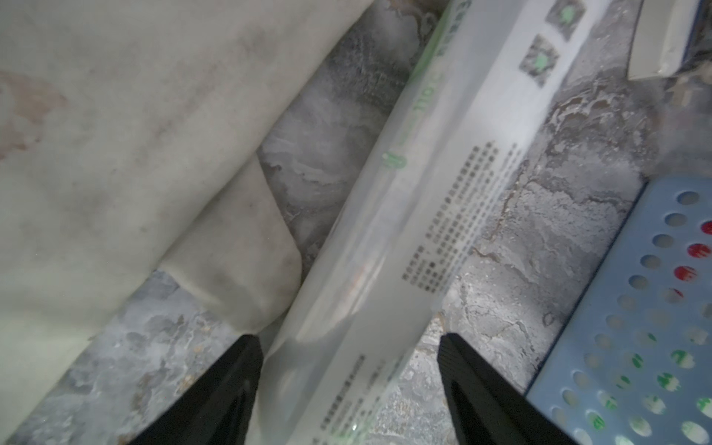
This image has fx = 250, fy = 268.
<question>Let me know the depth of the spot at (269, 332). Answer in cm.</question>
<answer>Roughly 11.1 centimeters.</answer>
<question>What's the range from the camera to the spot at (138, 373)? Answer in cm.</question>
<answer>Roughly 10.2 centimeters.</answer>
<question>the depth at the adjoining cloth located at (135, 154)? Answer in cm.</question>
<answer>Roughly 7.5 centimeters.</answer>
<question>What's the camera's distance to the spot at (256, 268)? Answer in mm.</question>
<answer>Roughly 101 millimeters.</answer>
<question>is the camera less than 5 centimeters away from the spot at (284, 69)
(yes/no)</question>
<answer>No.</answer>
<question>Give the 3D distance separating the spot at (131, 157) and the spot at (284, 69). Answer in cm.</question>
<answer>Roughly 5.4 centimeters.</answer>
